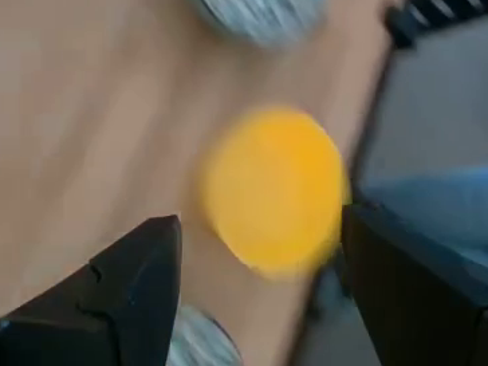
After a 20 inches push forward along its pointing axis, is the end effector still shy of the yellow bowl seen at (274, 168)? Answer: nope
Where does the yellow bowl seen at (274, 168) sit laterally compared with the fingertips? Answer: right by 1.4 inches
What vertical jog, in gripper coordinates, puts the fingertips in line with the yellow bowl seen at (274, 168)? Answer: down by 3.3 inches
